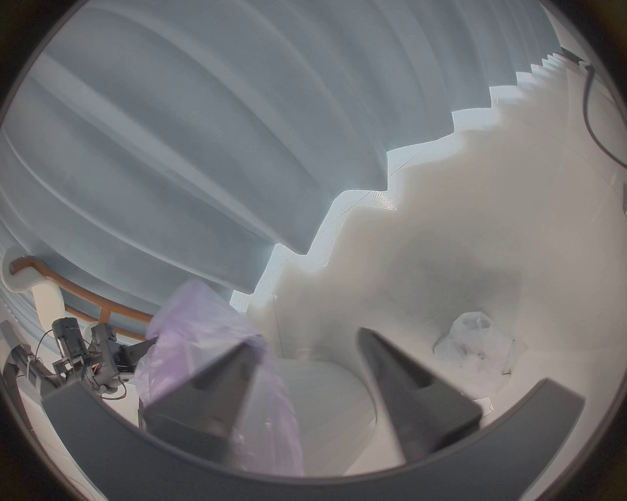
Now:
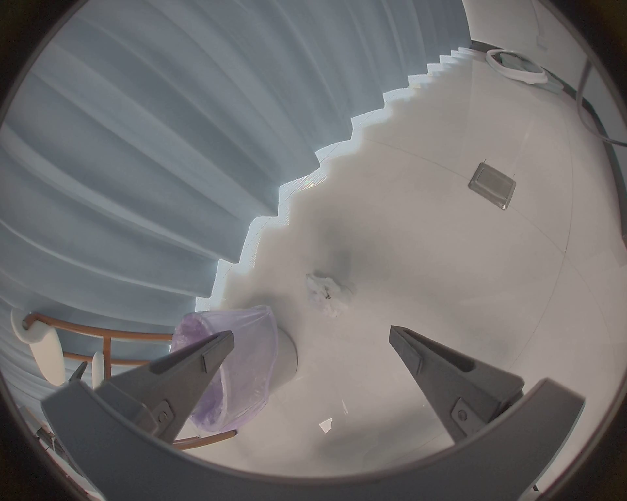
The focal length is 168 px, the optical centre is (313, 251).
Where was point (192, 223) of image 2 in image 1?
[244, 172]
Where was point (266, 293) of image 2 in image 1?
[345, 316]
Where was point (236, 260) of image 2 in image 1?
[303, 250]
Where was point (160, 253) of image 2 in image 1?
[191, 217]
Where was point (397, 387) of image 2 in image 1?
out of view
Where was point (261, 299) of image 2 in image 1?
[333, 323]
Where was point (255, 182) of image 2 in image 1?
[363, 126]
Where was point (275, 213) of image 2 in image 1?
[383, 186]
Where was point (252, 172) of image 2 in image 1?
[358, 110]
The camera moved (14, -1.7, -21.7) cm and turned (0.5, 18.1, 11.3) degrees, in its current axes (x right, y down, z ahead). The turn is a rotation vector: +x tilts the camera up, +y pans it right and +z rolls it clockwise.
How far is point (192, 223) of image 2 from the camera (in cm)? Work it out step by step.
Match in image 1: (244, 172)
Lens distortion: too large to triangulate
Depth ~ 42.0 cm
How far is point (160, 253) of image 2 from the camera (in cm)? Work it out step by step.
Match in image 1: (191, 217)
Lens distortion: too large to triangulate
Depth ~ 43.0 cm
